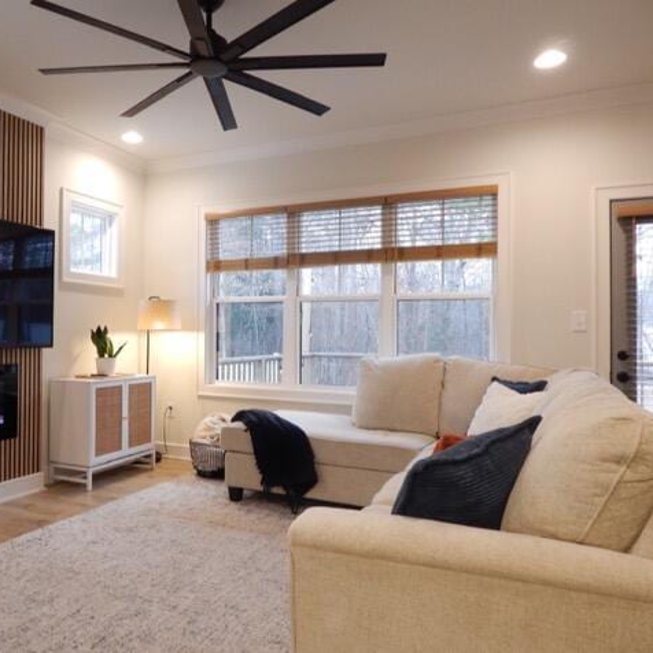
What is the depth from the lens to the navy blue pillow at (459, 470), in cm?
129.6
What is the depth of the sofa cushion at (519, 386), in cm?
296.4
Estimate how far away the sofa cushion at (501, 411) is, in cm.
229.5
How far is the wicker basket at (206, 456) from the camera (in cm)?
421.9
